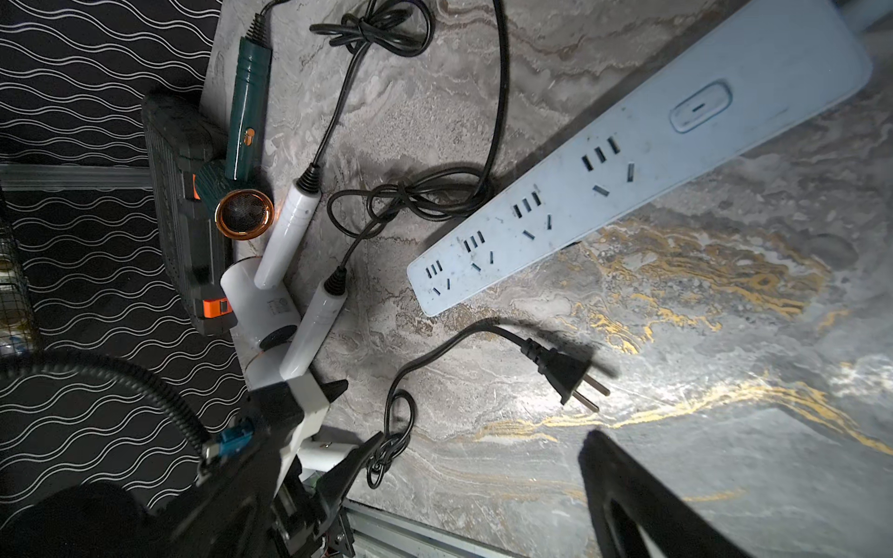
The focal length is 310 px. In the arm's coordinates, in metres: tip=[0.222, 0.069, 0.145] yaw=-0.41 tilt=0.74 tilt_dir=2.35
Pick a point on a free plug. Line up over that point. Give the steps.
Free plug: at (564, 375)
Where the gripper would land: (576, 323)
Error right in the image ≈ -0.002 m
Error up in the image ≈ -0.029 m
Image right, in the arm's axes = (cos(yaw), sin(yaw)) = (cos(-0.41), sin(-0.41)) = (0.917, -0.399)
Image up, in the arm's axes = (-sin(yaw), cos(yaw)) = (0.399, 0.917)
Move = error right · image right + error up · image up = -0.002 · (0.917, -0.399) + (-0.029) · (0.399, 0.917) = (-0.013, -0.026) m
Goal = tip + move = (0.222, 0.069) + (-0.013, -0.026) = (0.209, 0.043) m
Length of the move = √((-0.013)² + (-0.026)²) = 0.029 m
Lined up before moving (within 0.02 m)? 0.029 ≥ 0.02, so no
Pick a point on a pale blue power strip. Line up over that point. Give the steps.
Pale blue power strip: at (628, 158)
Where the gripper would land: (576, 323)
Error right in the image ≈ 0.023 m
Error up in the image ≈ 0.087 m
Image right, in the arm's axes = (cos(yaw), sin(yaw)) = (cos(-0.41), sin(-0.41)) = (0.917, -0.399)
Image up, in the arm's axes = (-sin(yaw), cos(yaw)) = (0.399, 0.917)
Move = error right · image right + error up · image up = 0.023 · (0.917, -0.399) + 0.087 · (0.399, 0.917) = (0.056, 0.071) m
Goal = tip + move = (0.222, 0.069) + (0.056, 0.071) = (0.278, 0.140) m
Length of the move = √(0.056² + 0.071²) = 0.090 m
Lined up before moving (within 0.02 m)? 0.090 ≥ 0.02, so no
